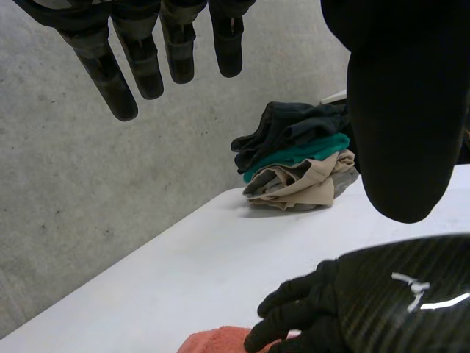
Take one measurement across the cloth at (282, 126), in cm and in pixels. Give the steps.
True size ≈ 24.5 cm
Edges: (231, 148), (332, 105)
Size in the image = √((332 - 231)² + (148 - 105)²) = 110 px
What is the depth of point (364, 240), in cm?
44.4
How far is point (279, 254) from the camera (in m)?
0.485
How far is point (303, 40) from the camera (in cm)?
160.3
